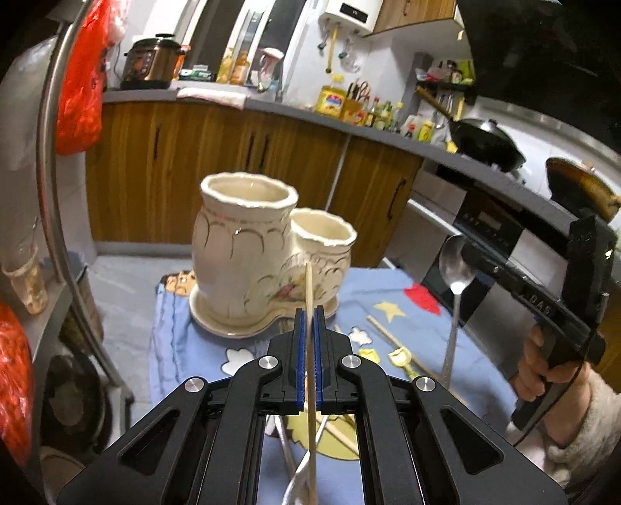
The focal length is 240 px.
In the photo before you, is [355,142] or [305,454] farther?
[355,142]

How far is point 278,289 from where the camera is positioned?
21.9cm

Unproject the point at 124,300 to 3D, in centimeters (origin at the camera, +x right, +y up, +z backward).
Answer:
(-77.0, -17.6, -75.5)

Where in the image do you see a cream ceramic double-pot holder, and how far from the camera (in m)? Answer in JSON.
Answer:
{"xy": [248, 252], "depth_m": 0.178}

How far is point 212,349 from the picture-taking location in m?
0.21

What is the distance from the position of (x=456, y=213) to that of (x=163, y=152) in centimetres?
105.2

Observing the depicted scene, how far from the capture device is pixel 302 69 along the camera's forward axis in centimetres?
117.8

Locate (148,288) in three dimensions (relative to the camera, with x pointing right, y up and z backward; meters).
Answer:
(-0.701, -0.133, -0.858)

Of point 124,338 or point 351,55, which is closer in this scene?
point 124,338

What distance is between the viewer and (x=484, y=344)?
0.46 meters

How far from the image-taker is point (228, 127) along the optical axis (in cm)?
81.3

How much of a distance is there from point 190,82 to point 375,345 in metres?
1.57

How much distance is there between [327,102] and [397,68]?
0.55 meters

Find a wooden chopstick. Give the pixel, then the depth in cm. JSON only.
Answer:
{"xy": [309, 291], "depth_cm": 13.1}

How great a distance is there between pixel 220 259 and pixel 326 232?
14.3cm

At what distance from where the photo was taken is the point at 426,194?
644 millimetres

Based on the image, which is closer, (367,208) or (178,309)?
(178,309)

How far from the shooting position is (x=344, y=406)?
0.205 feet

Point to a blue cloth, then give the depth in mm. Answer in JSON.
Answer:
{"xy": [186, 350], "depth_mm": 201}

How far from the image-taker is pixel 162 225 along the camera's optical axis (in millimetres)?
938
